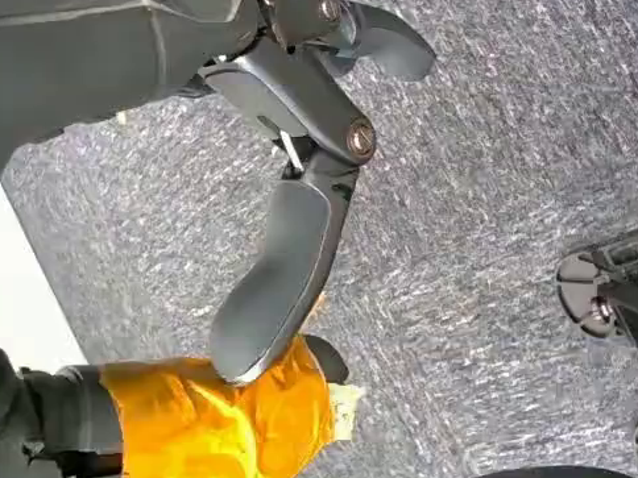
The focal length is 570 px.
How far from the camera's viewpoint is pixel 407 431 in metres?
0.545

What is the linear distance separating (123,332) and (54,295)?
0.147 meters

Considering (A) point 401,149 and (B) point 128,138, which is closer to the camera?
(A) point 401,149

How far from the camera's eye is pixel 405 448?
1.802 feet

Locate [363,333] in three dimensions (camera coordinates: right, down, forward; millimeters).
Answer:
(44, 92, 556)

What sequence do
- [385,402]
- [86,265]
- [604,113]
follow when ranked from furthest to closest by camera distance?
[86,265] → [385,402] → [604,113]

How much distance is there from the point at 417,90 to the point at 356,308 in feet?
0.706

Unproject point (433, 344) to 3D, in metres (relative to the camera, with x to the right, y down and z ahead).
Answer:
(0.105, 0.097, 0.519)

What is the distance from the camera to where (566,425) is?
0.464m

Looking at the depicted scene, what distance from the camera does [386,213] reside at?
0.521 m

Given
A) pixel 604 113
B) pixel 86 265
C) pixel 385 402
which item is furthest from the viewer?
pixel 86 265

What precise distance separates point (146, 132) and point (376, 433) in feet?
1.354

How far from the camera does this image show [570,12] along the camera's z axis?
40.0cm

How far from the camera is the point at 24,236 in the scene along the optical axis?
2.813ft

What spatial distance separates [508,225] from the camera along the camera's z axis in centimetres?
46.4

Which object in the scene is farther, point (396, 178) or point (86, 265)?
point (86, 265)

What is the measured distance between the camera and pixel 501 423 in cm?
49.6

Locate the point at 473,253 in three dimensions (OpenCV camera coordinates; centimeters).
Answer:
(13.4, 1.2, 48.5)

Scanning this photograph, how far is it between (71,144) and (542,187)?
0.581 meters

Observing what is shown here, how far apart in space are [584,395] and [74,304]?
676mm

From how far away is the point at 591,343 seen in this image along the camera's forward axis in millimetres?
443

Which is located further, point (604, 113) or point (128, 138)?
point (128, 138)

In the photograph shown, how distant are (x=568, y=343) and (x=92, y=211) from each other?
1.928 feet
